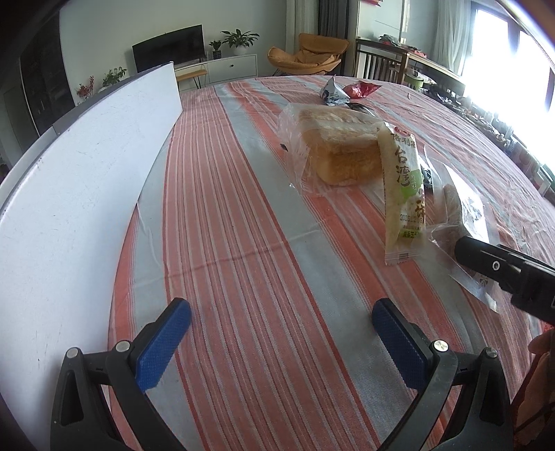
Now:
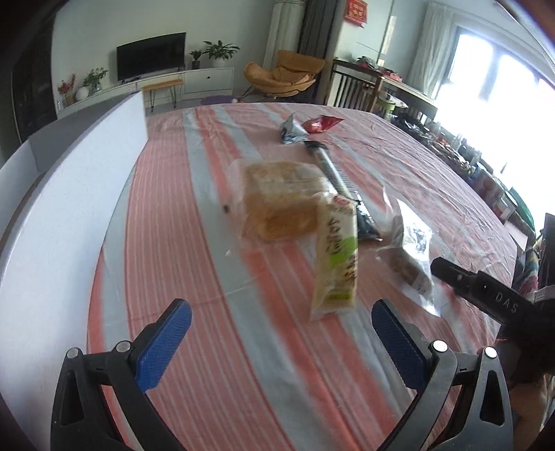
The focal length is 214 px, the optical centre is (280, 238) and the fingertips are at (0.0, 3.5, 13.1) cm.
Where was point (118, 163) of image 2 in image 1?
[151, 131]
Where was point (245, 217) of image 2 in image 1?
[306, 153]
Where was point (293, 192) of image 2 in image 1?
[355, 130]
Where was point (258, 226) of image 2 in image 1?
[320, 167]
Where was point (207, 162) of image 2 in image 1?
[251, 121]
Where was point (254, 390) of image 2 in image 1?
[329, 355]
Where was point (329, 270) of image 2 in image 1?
[401, 204]
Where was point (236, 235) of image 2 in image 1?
[295, 178]
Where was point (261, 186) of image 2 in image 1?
[321, 123]
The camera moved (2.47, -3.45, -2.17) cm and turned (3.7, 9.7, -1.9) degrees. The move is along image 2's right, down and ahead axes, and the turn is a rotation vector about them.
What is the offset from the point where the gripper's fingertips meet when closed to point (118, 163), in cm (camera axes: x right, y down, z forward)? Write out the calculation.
In image 1: (151, 131)
Lens distortion: too large to triangulate
Estimated depth ~ 20.0 cm
Right of the camera ~ -20.3 cm
Down from the camera ~ -9.4 cm
From the fingertips = (right, down, depth) - fingertips = (-20.3, -9.4, 20.0) - (0.0, 3.5, 13.1) = (-20.3, -12.9, 6.9) cm
If I closed now, would that point be between the fingertips? no
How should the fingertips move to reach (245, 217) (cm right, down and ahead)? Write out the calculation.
In image 1: (306, 153)
Lens distortion: small
Corrected for the turn = (306, 153) rotated by (-3.7, -9.7, 1.9) degrees = (272, 169)
Disparity in y = 169 - 217 = -48 px
Pixels from centre = 169 - 238 = -69 px
Depth = (focal length * move down - pixels from centre * move ahead) / disparity = (214 * (-3.45) - (-69) * (-2.17)) / (-48) = (-738.3 - 149.73) / (-48) = -888.03 / (-48) = 18.5 cm
Right of the camera = (x - centre x) * depth / focal length = (245 - 280) * 18.5 / 214 = -3.0 cm
Down from the camera = (y - centre y) * depth / focal length = (217 - 238) * 18.5 / 214 = -1.8 cm
From the fingertips = (right, down, depth) - fingertips = (-3.0, -1.8, 18.5) - (0.0, 3.5, 13.1) = (-3.0, -5.3, 5.4) cm
If I closed now, would that point be between the fingertips? no
